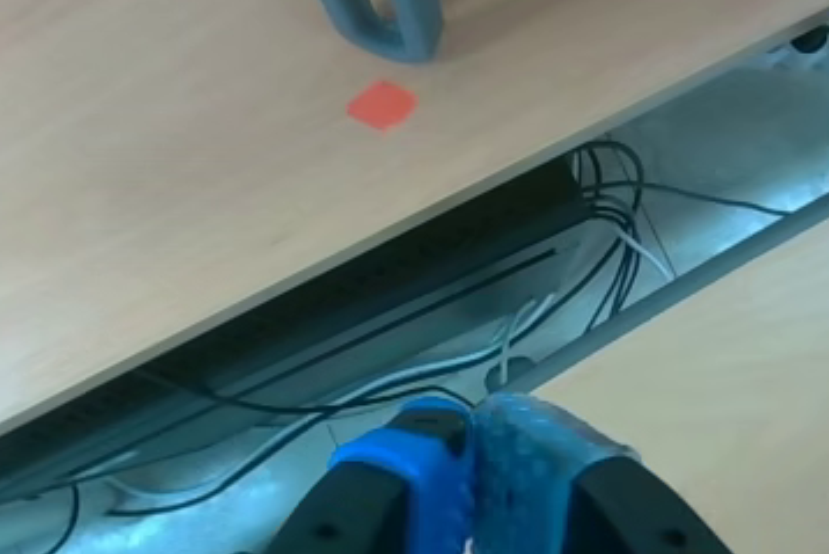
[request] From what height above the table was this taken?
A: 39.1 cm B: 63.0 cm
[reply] A
